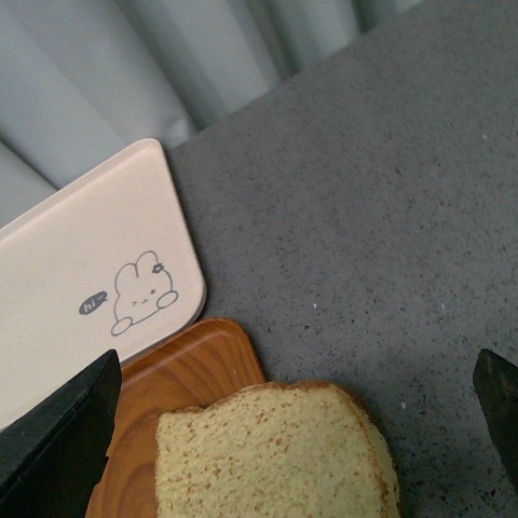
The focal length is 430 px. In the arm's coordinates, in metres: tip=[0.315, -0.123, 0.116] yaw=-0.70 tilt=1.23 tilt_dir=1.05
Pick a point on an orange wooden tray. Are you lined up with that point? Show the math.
Orange wooden tray: at (207, 362)
Spot straight below the gripper: (399, 476)
Offset right in the image ≈ -0.122 m
Offset up in the image ≈ 0.088 m
Image right, in the arm's axes = (cos(yaw), sin(yaw)) = (cos(-0.70), sin(-0.70)) = (0.765, -0.644)
Image up, in the arm's axes = (-sin(yaw), cos(yaw)) = (0.644, 0.765)
Move = offset right * image right + offset up * image up = -0.122 * (0.765, -0.644) + 0.088 * (0.644, 0.765) = (-0.037, 0.146) m
Goal = tip + move = (0.315, -0.123) + (-0.037, 0.146) = (0.278, 0.023) m
Length of the move = sqrt((-0.037)^2 + 0.146^2) = 0.151 m
Lined up (within 0.02 m)? 0.151 >= 0.02, so no
